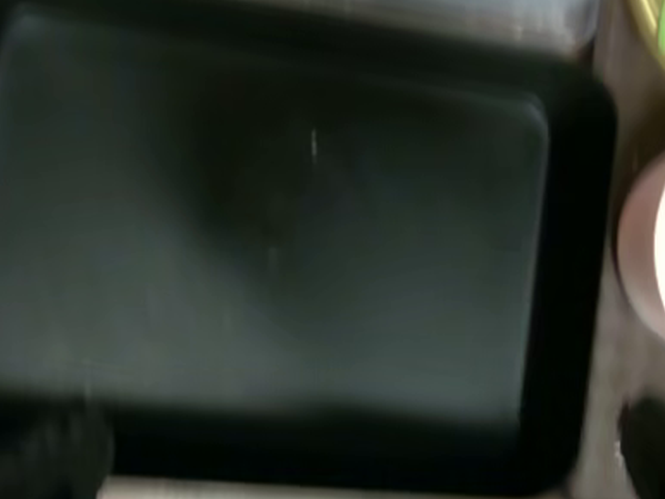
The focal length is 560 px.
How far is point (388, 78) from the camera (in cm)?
25.6
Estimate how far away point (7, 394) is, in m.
0.228
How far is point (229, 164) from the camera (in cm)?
24.5
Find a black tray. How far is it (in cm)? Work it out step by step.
Location: (242, 215)
Edges: (204, 478), (264, 7)
Size in pixels = √((264 - 204)² + (478 - 7)²) = 475 px
Physical size ≈ 20.4 cm
Distance from the camera = focal length · physical size / size in pixels = 560 · 20.4 / 475 = 24.1 cm
